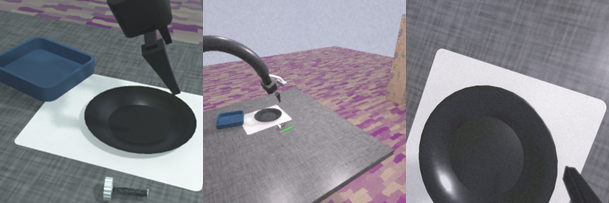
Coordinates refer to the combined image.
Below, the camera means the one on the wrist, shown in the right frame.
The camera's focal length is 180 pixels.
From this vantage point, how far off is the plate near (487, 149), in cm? The distance from the camera to the plate near (487, 149) is 22 cm.
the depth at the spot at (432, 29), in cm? The spot at (432, 29) lies at roughly 25 cm from the camera.
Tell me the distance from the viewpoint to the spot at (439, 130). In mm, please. The depth of the spot at (439, 130) is 226 mm.
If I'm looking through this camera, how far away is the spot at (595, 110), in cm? From where the picture was taken, the spot at (595, 110) is about 19 cm away.
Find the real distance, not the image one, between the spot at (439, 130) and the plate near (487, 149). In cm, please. The distance of the spot at (439, 130) from the plate near (487, 149) is about 7 cm.
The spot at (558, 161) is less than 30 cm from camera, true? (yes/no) yes
